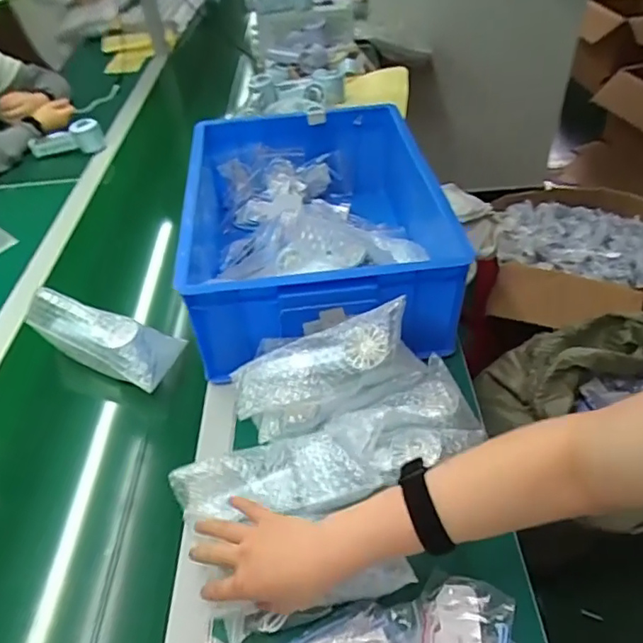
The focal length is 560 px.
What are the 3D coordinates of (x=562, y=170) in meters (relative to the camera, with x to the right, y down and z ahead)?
(1.038, -0.651, 2.398)

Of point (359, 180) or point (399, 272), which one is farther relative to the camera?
point (359, 180)

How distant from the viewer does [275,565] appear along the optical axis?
1.478 feet

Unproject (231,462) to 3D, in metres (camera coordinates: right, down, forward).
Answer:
(-0.088, 0.138, 0.549)

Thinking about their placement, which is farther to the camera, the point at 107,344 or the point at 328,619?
the point at 107,344

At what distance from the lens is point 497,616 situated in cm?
48.7

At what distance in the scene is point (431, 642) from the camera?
47.3 centimetres

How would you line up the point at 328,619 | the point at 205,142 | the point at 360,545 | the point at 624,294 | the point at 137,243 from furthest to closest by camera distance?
1. the point at 137,243
2. the point at 624,294
3. the point at 205,142
4. the point at 328,619
5. the point at 360,545

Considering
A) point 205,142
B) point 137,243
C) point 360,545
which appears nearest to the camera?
point 360,545

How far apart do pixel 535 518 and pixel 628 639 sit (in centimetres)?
100.2

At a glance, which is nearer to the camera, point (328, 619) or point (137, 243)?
point (328, 619)

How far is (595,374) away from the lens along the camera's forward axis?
3.448 feet

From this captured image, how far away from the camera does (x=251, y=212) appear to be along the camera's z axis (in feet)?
3.256

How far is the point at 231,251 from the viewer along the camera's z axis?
2.916ft

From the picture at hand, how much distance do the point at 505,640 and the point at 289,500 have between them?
218mm

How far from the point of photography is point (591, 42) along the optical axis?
2.179 metres

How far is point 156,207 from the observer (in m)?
1.451

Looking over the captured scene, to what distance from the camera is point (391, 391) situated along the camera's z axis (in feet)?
2.032

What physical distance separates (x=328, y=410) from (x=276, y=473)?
0.336 ft

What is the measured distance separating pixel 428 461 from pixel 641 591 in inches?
34.85

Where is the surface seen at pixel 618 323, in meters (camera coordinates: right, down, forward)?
(0.580, 0.003, 1.088)

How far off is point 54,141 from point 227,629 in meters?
1.101

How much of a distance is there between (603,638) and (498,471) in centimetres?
101.9
